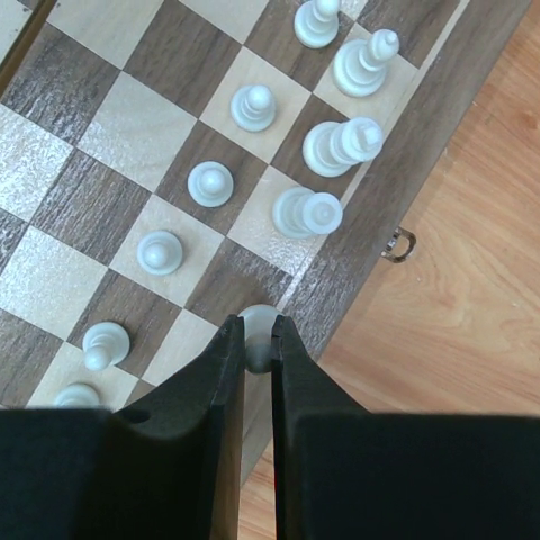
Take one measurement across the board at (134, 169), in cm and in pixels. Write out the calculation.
Physical size ≈ 14.1 cm
Edge pixels: (5, 93), (353, 298)
Size in the image = √((353 − 5)² + (298 − 93)²) = 404 px
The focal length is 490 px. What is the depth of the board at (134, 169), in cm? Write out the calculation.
Distance from the camera = focal length × physical size ÷ size in the image = 490 × 14.1 ÷ 404 = 17.1 cm
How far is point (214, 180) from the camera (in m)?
0.16
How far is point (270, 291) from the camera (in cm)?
18.2
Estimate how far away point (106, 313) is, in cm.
17.2
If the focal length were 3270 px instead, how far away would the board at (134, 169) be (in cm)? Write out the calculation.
Distance from the camera = focal length × physical size ÷ size in the image = 3270 × 14.1 ÷ 404 = 114.1 cm
